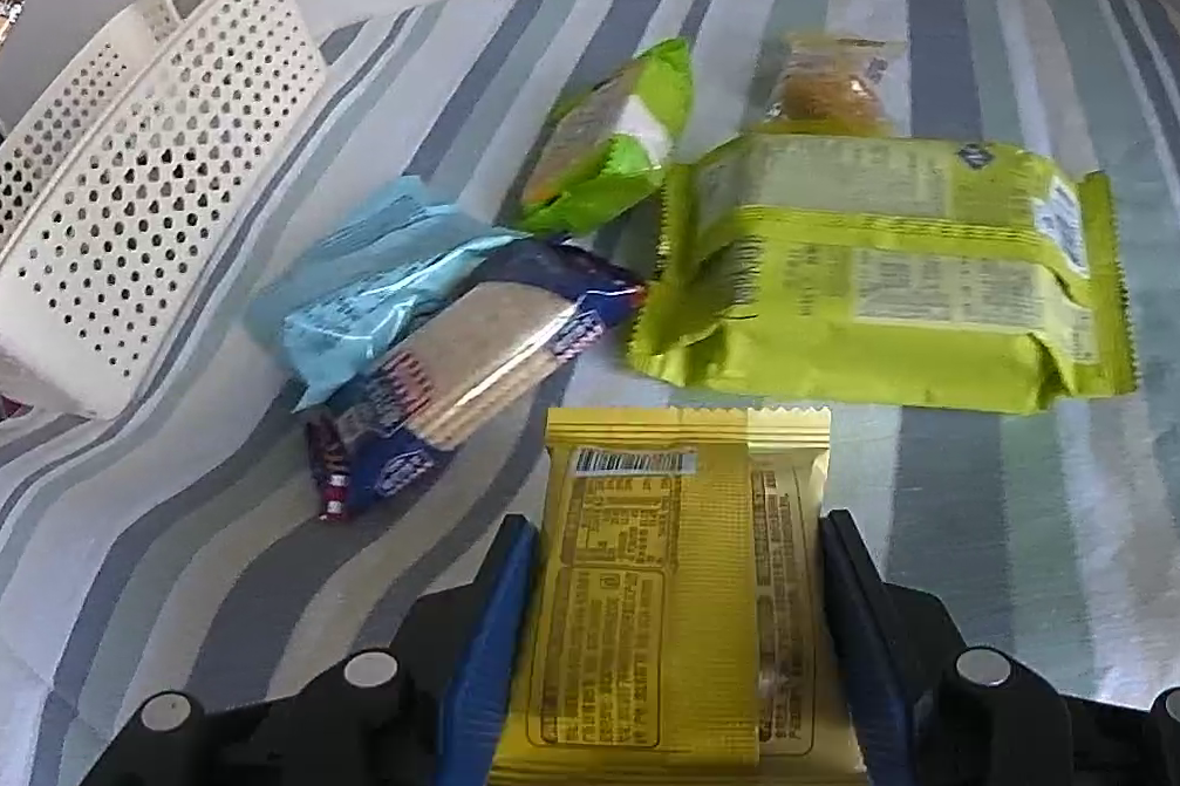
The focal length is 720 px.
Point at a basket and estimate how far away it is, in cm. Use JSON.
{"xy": [58, 279], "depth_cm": 21.4}
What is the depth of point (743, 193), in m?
0.202
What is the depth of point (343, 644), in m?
0.152
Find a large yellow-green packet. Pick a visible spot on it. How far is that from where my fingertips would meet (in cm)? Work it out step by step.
Where the fingertips would meet: pixel (683, 546), depth ≈ 12.9 cm
Large yellow-green packet: pixel (943, 274), depth ≈ 17.8 cm
Ahead = object depth - fingertip depth = 17.8 - 12.9 = 4.9 cm
Right of the fingertips ≈ 6.8 cm
Down from the fingertips ≈ -5.5 cm
Distance = sqrt(ahead^2 + right^2 + down^2) = sqrt(4.9^2 + 6.8^2 + (-5.5)^2) = 10.0 cm
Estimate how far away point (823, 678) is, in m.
0.094
